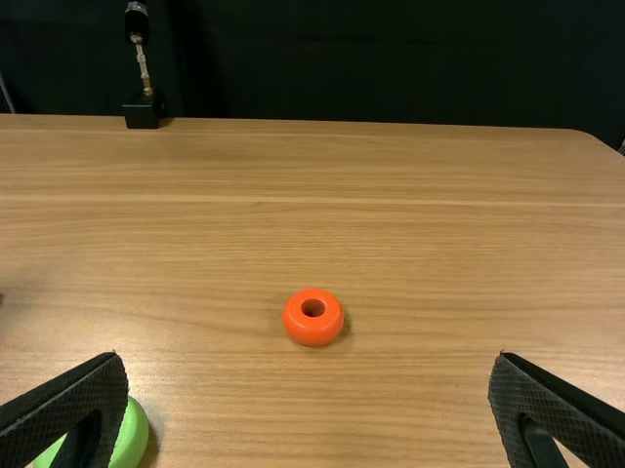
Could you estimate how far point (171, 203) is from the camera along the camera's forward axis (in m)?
0.404

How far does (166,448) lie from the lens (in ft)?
0.687

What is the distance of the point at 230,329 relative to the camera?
0.906 ft

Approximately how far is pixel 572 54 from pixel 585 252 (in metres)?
0.457

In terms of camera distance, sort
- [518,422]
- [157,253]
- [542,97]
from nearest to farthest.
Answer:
[518,422], [157,253], [542,97]

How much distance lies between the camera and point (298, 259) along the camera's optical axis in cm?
33.8

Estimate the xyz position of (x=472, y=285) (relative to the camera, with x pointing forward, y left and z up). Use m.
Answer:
(0.320, -0.140, -0.042)

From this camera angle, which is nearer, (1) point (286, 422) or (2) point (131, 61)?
(1) point (286, 422)

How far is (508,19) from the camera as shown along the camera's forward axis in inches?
23.89

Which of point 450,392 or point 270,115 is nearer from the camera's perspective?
point 450,392

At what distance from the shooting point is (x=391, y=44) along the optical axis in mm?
638

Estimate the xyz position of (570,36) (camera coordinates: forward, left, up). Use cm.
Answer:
(61.6, -43.4, 32.8)

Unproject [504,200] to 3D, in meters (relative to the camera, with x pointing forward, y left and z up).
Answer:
(0.429, -0.226, 0.040)

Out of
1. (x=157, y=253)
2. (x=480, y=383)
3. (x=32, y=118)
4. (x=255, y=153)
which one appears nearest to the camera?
(x=480, y=383)

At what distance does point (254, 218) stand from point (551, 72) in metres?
0.607

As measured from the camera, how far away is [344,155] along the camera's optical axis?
50.6 cm

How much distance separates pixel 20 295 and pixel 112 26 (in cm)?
54.5

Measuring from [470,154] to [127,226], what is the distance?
0.443 m

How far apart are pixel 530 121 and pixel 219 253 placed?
2.145 ft

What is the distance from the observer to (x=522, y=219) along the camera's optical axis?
0.399 meters

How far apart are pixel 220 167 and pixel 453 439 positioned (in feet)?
1.233

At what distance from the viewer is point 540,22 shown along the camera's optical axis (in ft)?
1.991

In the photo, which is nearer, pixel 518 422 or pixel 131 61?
pixel 518 422
